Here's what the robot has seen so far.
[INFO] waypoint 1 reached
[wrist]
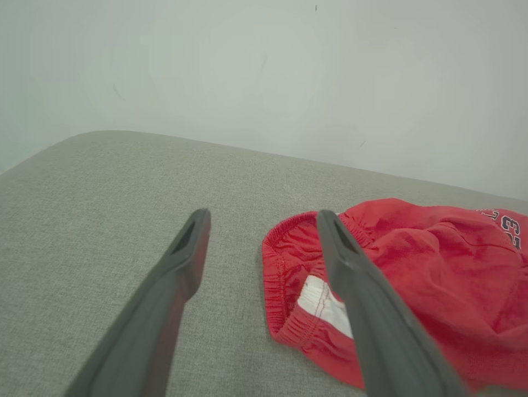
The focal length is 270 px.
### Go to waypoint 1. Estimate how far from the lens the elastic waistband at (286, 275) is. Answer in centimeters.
21.0 cm.

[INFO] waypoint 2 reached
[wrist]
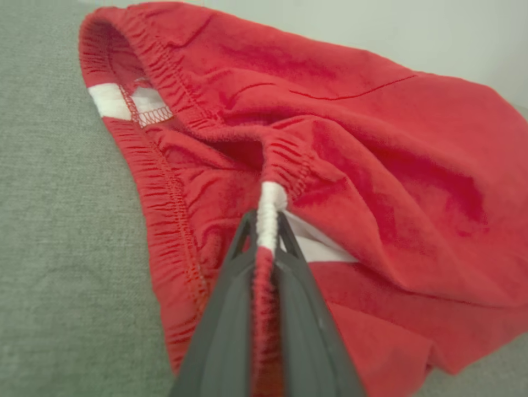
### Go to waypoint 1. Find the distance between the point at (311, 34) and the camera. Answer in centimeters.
52.3 cm.

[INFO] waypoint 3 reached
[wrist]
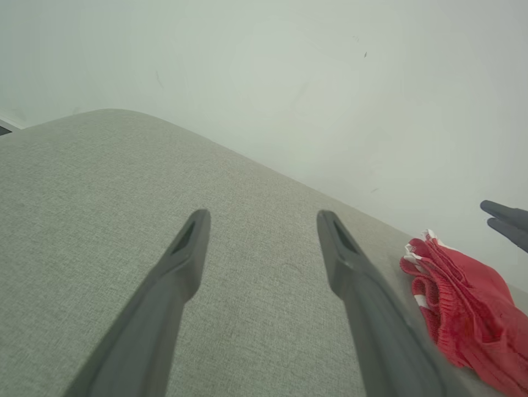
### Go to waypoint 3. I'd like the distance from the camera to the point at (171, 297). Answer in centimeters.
7.3 cm.

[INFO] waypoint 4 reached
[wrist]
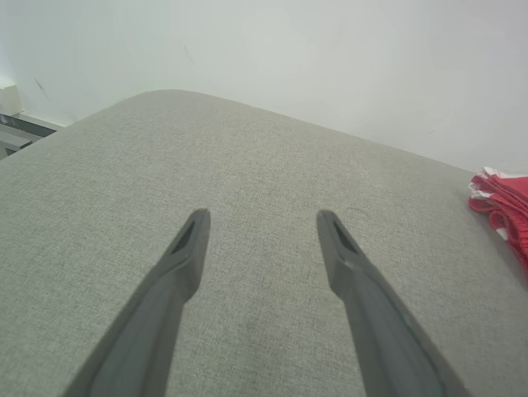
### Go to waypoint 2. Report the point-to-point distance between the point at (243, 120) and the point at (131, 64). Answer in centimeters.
6.4 cm.

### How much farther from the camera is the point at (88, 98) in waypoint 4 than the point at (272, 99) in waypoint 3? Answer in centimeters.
12.0 cm.

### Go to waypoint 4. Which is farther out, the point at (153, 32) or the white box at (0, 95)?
The white box at (0, 95).

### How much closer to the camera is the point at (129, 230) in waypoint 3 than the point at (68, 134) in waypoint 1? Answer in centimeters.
38.8 cm.

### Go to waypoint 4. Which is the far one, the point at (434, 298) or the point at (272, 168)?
The point at (272, 168).

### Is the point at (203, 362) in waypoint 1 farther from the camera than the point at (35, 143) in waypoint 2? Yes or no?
Yes.

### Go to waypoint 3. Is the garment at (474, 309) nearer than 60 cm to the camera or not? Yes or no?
Yes.

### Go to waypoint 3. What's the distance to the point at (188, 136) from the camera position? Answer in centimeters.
45.4 cm.

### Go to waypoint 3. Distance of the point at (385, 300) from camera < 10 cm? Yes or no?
Yes.

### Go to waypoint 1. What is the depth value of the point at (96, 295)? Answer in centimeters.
19.7 cm.

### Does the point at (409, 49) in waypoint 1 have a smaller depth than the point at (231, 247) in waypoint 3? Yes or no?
No.

